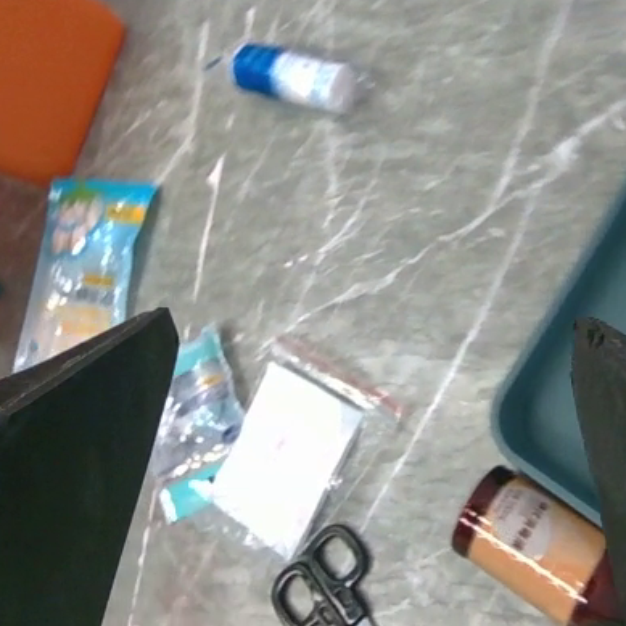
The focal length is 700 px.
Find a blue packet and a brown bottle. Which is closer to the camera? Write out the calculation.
Blue packet: pixel (94, 213), depth ≈ 49.3 cm
Brown bottle: pixel (535, 544), depth ≈ 29.1 cm
Depths: 29.1 < 49.3
Closer: brown bottle
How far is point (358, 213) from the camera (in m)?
0.418
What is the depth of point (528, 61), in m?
0.394
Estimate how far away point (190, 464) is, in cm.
41.8
